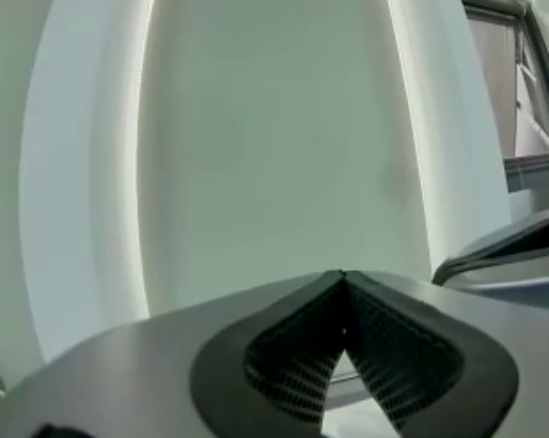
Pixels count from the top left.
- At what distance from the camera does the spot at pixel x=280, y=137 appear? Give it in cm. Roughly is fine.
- 64 cm
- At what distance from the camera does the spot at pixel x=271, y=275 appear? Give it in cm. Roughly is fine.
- 67 cm
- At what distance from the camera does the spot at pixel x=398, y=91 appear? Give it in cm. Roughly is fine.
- 63 cm
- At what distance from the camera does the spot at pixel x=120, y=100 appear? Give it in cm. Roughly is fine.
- 57 cm
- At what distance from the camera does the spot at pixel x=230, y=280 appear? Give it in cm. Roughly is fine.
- 67 cm
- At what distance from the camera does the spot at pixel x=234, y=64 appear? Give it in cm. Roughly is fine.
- 63 cm
